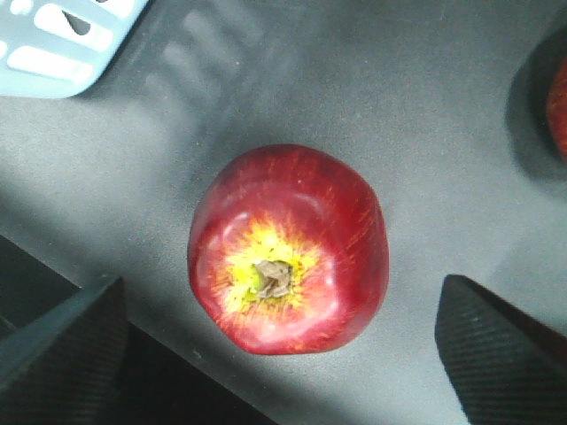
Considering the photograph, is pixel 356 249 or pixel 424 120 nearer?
pixel 356 249

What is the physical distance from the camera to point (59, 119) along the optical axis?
222mm

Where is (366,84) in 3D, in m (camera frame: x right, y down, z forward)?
(0.038, -0.052, 0.203)

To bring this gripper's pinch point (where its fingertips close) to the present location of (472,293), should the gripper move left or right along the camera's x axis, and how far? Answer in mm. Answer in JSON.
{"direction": "right", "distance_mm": 44}

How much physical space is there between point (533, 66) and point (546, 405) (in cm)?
16.3

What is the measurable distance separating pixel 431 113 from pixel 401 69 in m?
0.02

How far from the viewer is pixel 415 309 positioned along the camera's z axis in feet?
0.68

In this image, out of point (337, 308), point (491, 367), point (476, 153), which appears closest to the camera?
point (491, 367)

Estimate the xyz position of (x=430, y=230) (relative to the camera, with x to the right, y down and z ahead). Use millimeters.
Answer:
(67, 15, 205)

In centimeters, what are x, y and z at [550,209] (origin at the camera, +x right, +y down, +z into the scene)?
(11.8, 0.5, 19.8)

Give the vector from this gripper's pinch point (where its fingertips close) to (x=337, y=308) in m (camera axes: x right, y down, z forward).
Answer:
(0.017, 0.006, 0.023)

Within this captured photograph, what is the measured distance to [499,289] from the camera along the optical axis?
203 millimetres

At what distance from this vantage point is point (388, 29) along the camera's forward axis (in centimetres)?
20.0

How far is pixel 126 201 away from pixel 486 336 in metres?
0.18

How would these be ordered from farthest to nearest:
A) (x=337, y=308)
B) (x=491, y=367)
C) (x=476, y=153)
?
1. (x=476, y=153)
2. (x=337, y=308)
3. (x=491, y=367)

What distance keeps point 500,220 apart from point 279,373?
0.13 meters

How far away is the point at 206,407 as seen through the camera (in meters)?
0.22

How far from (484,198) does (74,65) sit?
186 millimetres

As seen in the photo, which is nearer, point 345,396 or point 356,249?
point 356,249

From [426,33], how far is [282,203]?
0.11 metres

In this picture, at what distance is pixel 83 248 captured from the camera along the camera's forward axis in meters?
0.23

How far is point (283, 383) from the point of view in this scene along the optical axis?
22.0 centimetres

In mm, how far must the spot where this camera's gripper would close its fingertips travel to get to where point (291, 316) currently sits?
26

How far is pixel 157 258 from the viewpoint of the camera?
222 mm

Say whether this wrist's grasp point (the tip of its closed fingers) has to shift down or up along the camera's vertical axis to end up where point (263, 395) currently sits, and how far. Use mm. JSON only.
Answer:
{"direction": "down", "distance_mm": 69}

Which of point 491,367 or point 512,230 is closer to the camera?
point 491,367

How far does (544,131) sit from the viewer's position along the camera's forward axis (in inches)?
7.71
